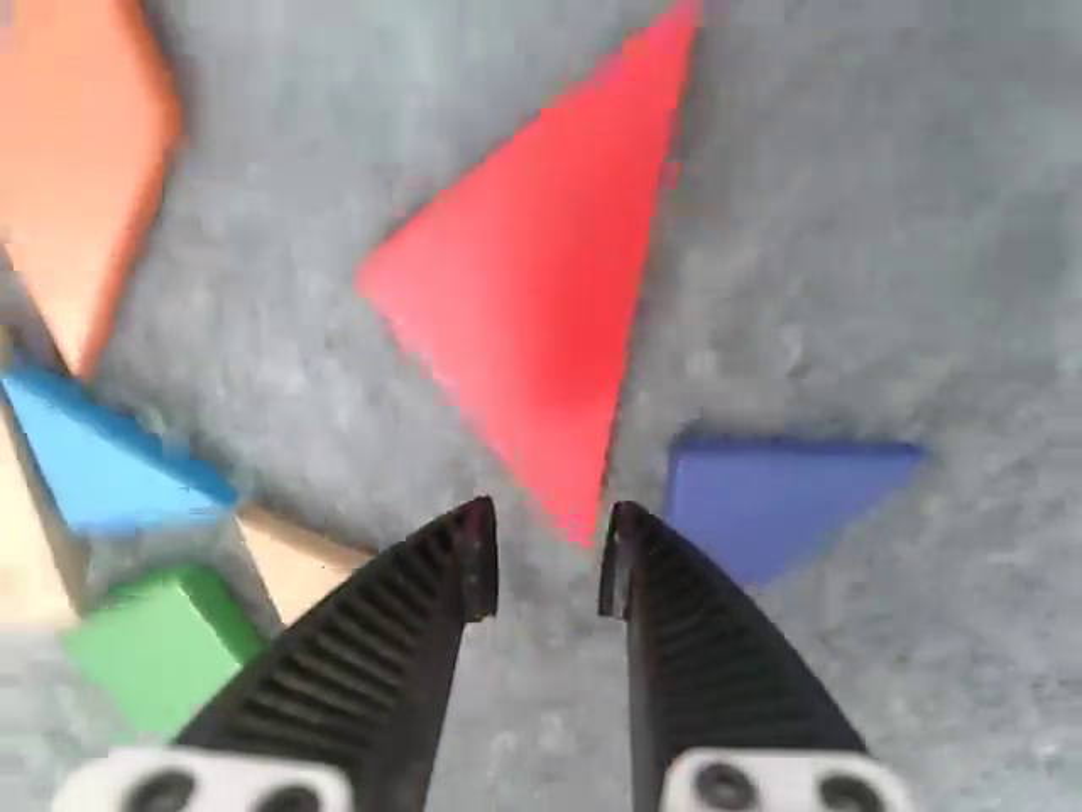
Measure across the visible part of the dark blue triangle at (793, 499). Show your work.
True size: about 2.7 cm
Edge pixels: (791, 564), (796, 439)
Size in the image = sqrt((796 - 791)^2 + (564 - 439)^2) = 125 px
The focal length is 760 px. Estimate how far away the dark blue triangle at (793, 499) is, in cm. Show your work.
Distance from the camera = focal length * true size / size in the image = 760 * 2.7 / 125 = 16.4 cm
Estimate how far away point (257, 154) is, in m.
0.140
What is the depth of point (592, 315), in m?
0.140
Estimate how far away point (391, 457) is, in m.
0.162
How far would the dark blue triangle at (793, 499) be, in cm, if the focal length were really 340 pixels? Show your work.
Distance from the camera = focal length * true size / size in the image = 340 * 2.7 / 125 = 7.3 cm
